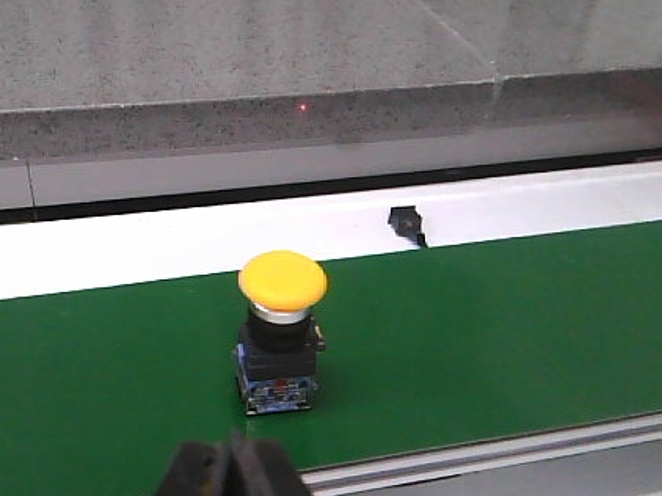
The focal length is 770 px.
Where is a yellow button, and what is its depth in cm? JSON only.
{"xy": [280, 280], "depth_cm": 32.6}
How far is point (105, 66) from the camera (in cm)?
60.1
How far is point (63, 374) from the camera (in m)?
0.386
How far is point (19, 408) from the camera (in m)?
0.369
